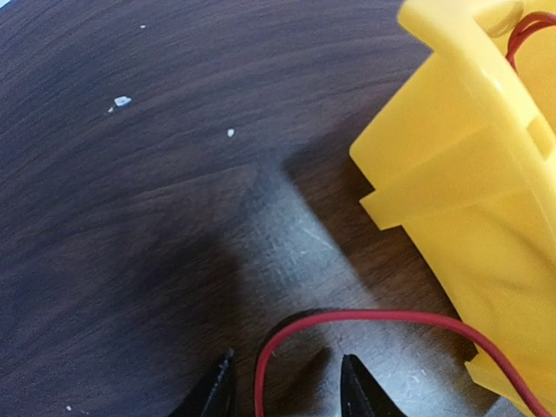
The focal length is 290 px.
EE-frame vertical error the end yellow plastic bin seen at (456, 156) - 7.6 centimeters up
